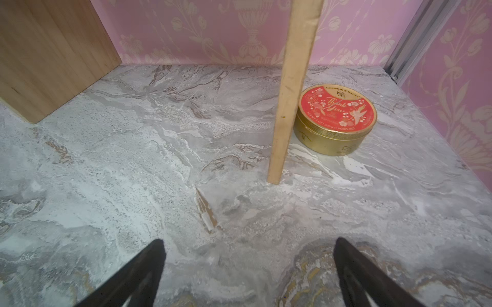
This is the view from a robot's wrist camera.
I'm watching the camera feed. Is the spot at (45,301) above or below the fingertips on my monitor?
The spot at (45,301) appears below the fingertips in the shot.

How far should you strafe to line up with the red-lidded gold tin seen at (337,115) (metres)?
For the red-lidded gold tin seen at (337,115): 0.11 m right.

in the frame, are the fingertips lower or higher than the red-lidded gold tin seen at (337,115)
In the frame, the fingertips appear lower than the red-lidded gold tin seen at (337,115).

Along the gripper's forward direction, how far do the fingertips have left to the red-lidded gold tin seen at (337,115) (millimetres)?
About 149 mm.

